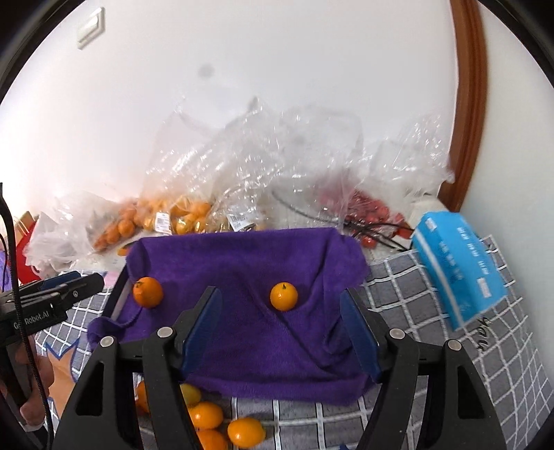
Prompt: What's the camera's distance to the spot at [403, 239]?
Response: about 29.8 centimetres

Prompt: Need depth of the spot at [329, 342] from the camera.
Response: about 19.8 centimetres

Prompt: For this image, determine the depth of the spot at [296, 399].
Response: about 15.0 centimetres

